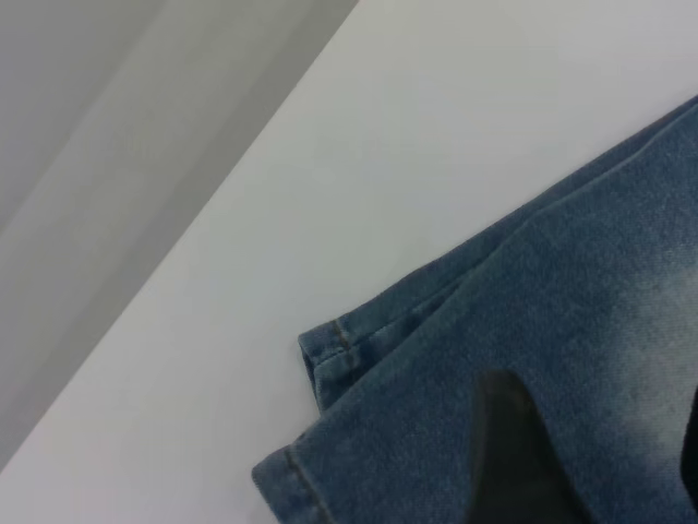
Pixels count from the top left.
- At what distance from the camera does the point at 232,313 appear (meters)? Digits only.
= 0.290
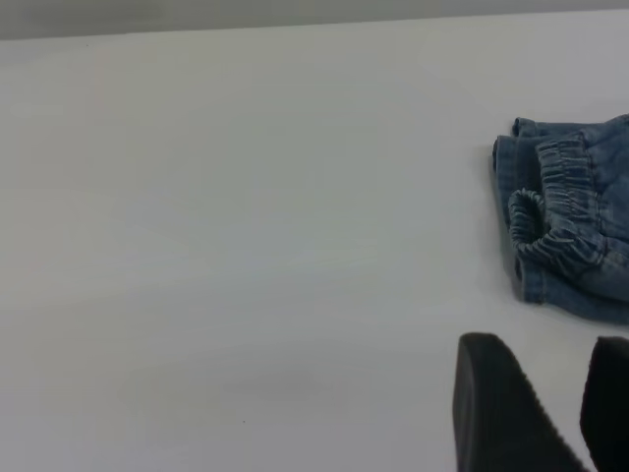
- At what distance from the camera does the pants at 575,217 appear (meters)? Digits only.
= 0.481
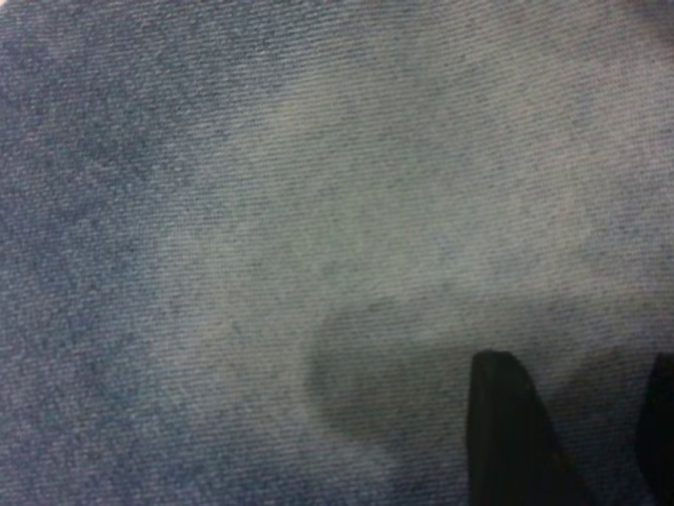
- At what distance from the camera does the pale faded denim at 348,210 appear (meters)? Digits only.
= 0.123
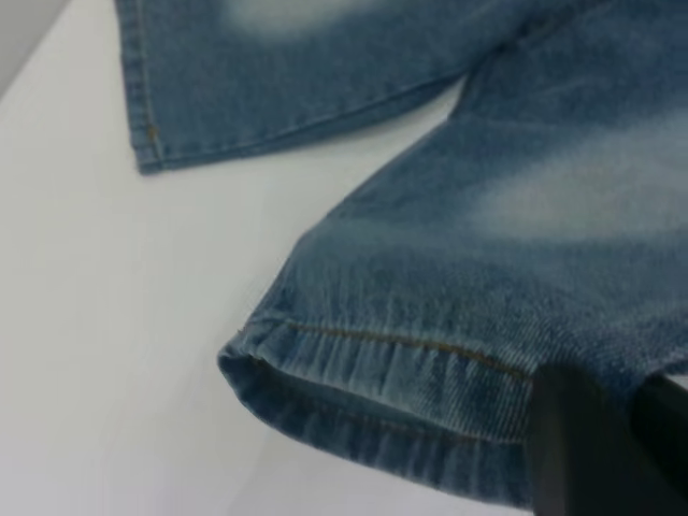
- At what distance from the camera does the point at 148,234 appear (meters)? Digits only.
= 0.401
